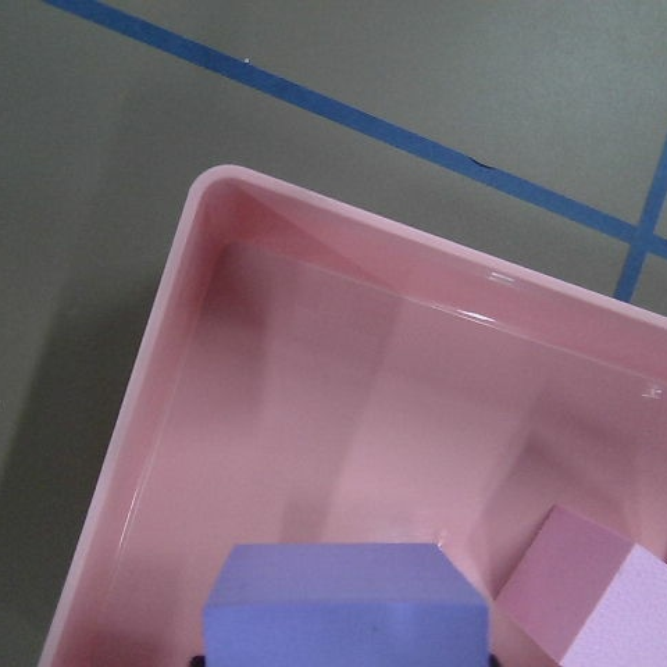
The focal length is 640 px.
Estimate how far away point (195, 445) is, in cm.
31.4
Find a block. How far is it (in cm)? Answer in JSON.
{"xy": [289, 605], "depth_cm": 13.9}
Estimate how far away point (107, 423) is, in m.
0.311
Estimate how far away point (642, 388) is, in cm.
34.0
